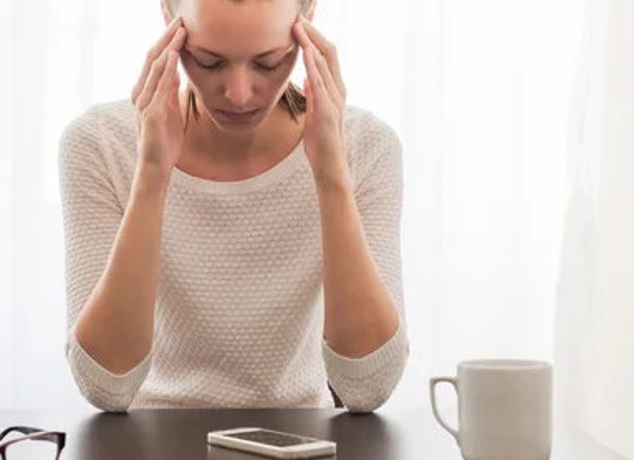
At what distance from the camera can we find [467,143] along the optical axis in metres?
2.44

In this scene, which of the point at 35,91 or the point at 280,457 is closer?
the point at 280,457

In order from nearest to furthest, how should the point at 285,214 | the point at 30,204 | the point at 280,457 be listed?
1. the point at 280,457
2. the point at 285,214
3. the point at 30,204

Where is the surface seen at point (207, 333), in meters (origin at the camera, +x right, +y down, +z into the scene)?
(-0.15, 0.14, 1.51)

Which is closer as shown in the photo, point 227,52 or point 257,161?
point 227,52

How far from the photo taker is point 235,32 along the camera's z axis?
1308mm

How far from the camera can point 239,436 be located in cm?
97

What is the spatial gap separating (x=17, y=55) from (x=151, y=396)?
3.69 ft

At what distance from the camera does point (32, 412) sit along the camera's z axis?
1183 mm

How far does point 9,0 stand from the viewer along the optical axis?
2.38 metres

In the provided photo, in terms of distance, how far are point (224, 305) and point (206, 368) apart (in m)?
0.09

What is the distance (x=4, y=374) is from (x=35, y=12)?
76 cm

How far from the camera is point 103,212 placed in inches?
57.5

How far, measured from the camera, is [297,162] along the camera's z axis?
1.56 meters

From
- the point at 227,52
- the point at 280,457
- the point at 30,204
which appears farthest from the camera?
the point at 30,204

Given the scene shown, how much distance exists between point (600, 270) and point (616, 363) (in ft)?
0.72

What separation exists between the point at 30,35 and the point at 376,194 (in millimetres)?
1139

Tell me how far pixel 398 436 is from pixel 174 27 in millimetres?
604

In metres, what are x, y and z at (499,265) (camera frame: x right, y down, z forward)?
(0.40, 0.08, 2.44)

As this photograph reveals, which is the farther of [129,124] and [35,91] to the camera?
[35,91]

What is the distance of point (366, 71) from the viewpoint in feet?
7.91

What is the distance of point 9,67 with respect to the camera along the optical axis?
2379 millimetres

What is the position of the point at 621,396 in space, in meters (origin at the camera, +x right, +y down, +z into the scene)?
(0.69, 0.38, 2.48)
